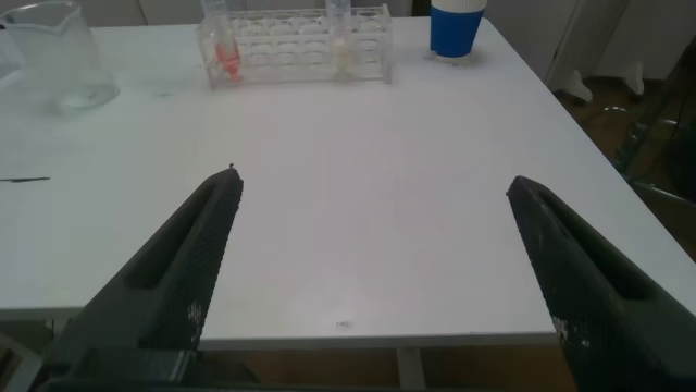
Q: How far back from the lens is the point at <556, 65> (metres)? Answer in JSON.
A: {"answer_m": 1.524}
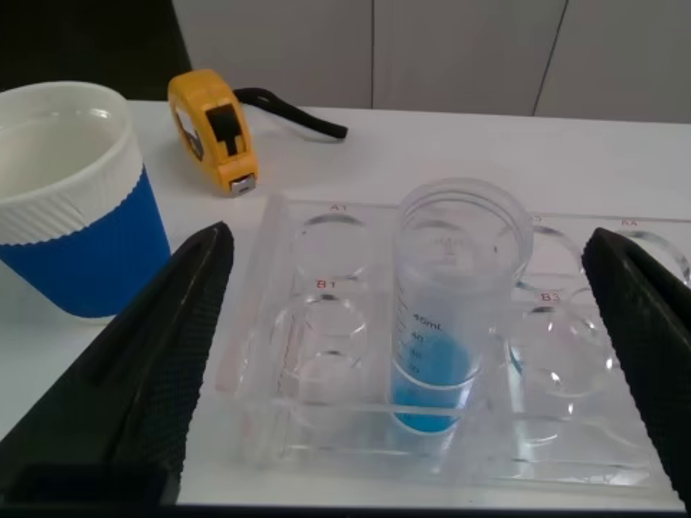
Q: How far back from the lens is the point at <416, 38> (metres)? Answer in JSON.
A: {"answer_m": 1.002}
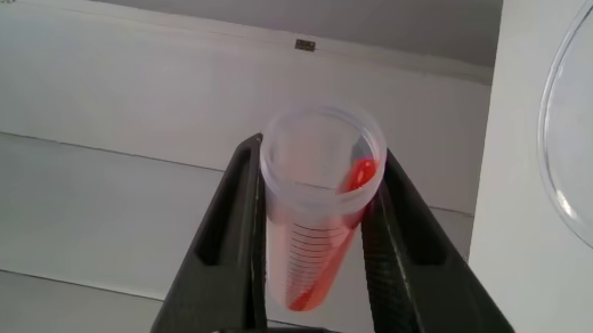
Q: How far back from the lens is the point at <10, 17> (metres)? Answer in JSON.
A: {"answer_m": 0.809}
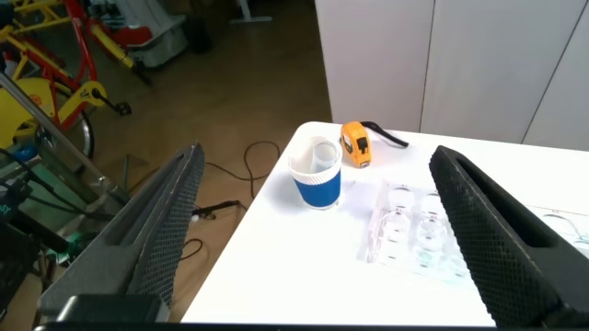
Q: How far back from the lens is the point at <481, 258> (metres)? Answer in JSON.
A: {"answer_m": 0.087}
